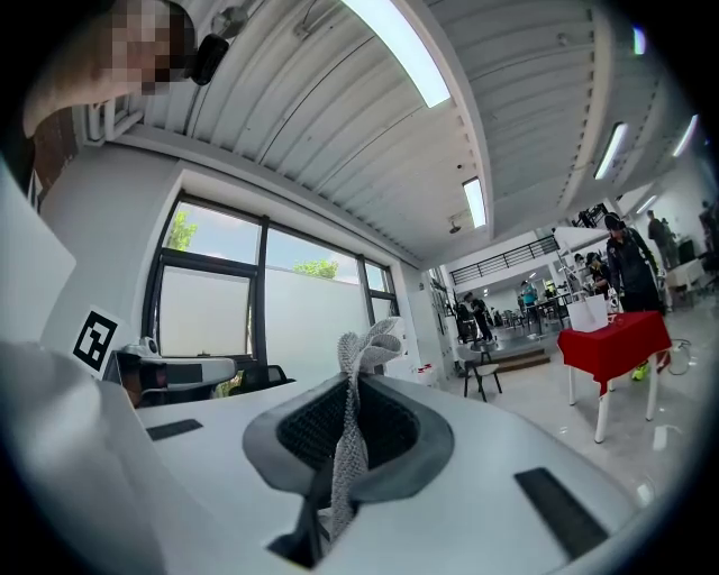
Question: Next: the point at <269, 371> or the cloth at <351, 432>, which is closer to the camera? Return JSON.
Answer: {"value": "cloth at <351, 432>"}

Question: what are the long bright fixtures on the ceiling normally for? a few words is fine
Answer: lighting up the room

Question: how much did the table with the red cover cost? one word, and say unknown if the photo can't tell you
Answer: unknown

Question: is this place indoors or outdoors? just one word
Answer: indoors

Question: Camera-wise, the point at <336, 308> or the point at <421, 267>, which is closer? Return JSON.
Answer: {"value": "point at <336, 308>"}

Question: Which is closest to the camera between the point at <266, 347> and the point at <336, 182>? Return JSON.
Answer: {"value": "point at <266, 347>"}

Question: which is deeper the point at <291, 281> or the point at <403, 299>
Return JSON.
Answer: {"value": "point at <403, 299>"}

